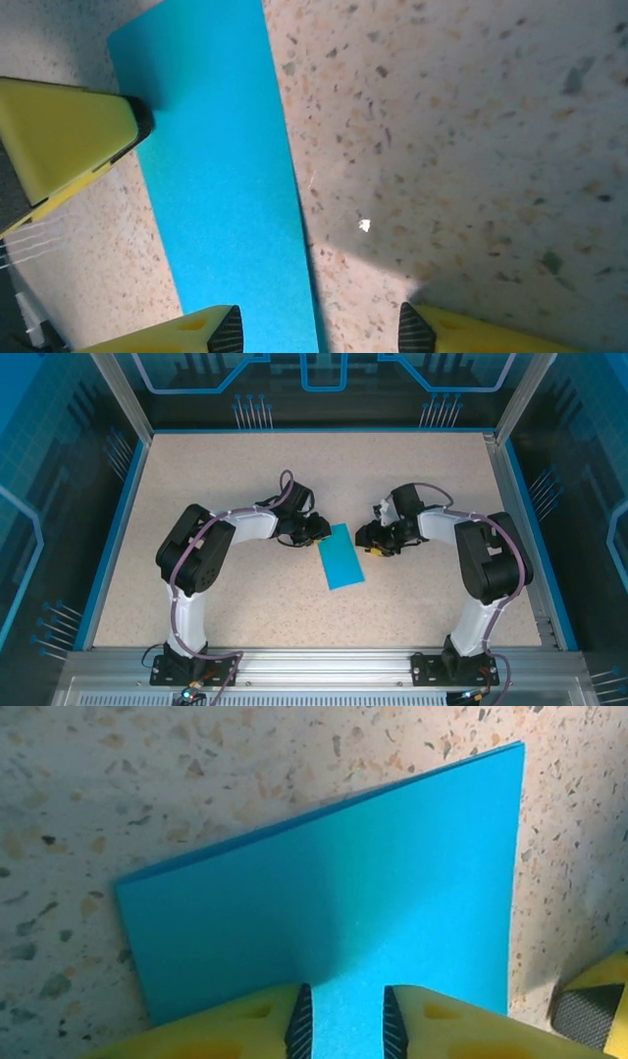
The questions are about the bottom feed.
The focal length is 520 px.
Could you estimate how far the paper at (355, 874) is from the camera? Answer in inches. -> 3.8 inches
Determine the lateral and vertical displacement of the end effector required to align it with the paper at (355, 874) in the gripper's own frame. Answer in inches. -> right by 0.1 inches, then up by 0.8 inches
